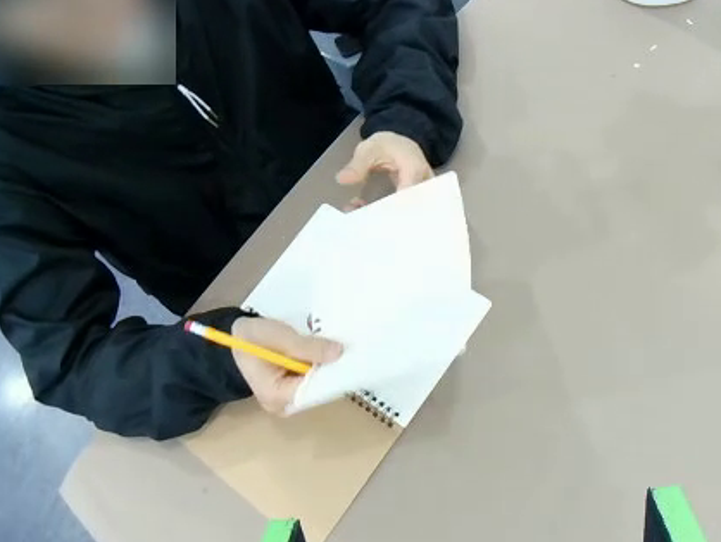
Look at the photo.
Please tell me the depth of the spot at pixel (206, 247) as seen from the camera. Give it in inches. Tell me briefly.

The z-distance from the camera to the spot at pixel (206, 247) is 27.5 inches.

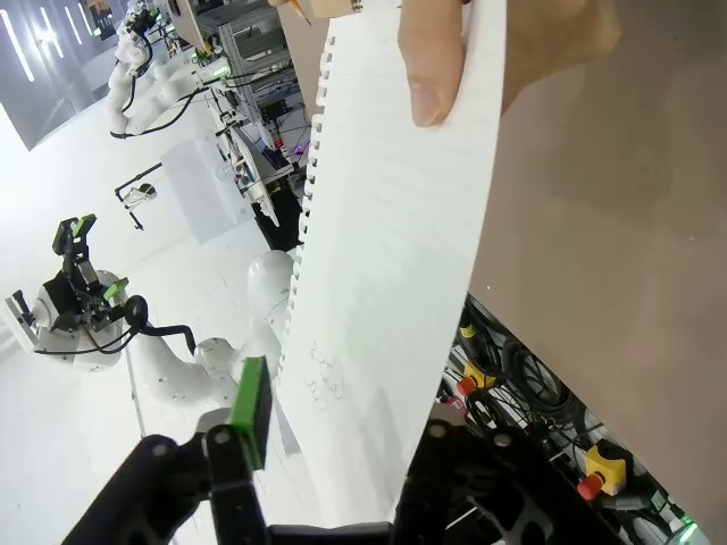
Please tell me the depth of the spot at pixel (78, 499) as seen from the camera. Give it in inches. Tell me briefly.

The z-distance from the camera to the spot at pixel (78, 499) is 99.3 inches.

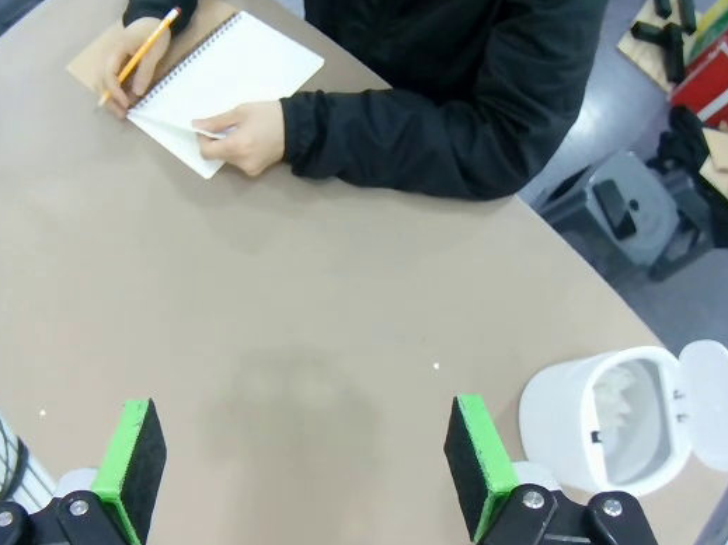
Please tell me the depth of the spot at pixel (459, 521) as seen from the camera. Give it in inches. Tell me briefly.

The z-distance from the camera to the spot at pixel (459, 521) is 19.1 inches.

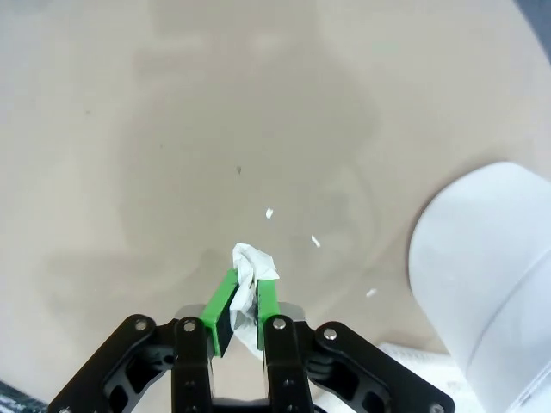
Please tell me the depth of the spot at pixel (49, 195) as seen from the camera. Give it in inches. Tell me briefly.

The z-distance from the camera to the spot at pixel (49, 195) is 6.1 inches.

